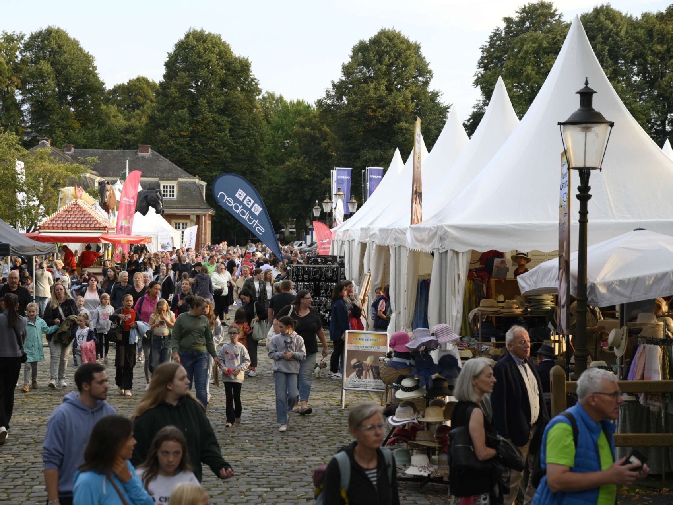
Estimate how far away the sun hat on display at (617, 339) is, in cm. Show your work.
Endpoints: (623, 326), (619, 357)
Actual size ≈ 33.0 cm
Size in pixels = √((623 − 619)² + (357 − 326)²) = 31 px
Focal length ≈ 840 px
Distance from the camera = focal length × actual size / size in pixels = 840 × 33.0 / 31 = 894.2 cm
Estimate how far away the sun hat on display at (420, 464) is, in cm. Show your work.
Endpoints: (405, 470), (436, 470)
Actual size ≈ 28.8 cm
Size in pixels = 436 − 405 = 31 px
Distance from the camera = focal length × actual size / size in pixels = 840 × 28.8 / 31 = 780.4 cm
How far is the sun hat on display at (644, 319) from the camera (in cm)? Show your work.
Endpoints: (627, 325), (656, 317)
Actual size ≈ 30.9 cm
Size in pixels = √((656 − 627)² + (325 − 317)²) = 30 px
Distance from the camera = focal length × actual size / size in pixels = 840 × 30.9 / 30 = 865.2 cm
